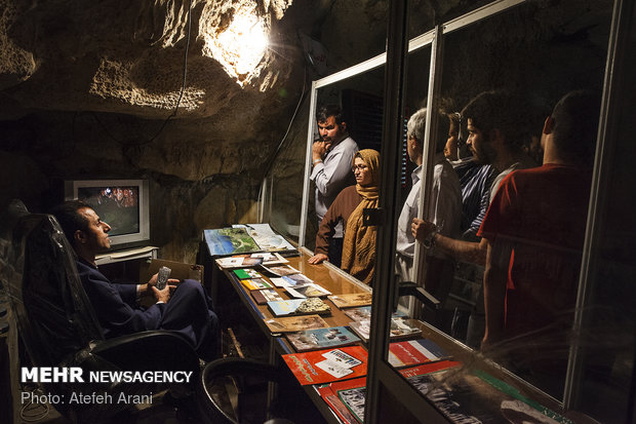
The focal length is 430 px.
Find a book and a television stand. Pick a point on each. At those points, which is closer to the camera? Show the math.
Book: at (327, 364), depth ~ 160.0 cm
Television stand: at (126, 255), depth ~ 307.9 cm
Comparison: 160.0 < 307.9
Closer: book
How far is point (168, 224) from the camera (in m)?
3.63
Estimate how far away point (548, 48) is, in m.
0.86
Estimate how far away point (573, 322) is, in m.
0.81
